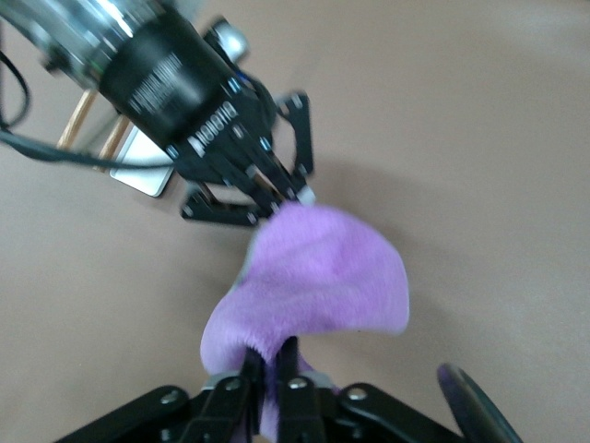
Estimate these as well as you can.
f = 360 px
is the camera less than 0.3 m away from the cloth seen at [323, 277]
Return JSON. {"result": true}
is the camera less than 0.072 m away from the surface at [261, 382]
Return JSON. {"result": false}
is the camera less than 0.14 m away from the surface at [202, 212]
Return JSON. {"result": false}
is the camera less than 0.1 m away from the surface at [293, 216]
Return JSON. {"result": false}
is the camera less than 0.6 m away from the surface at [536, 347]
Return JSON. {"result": true}
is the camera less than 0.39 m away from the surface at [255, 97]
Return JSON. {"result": true}
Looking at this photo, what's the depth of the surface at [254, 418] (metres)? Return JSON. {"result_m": 0.126}
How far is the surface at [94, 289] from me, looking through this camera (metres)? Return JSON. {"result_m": 0.535}
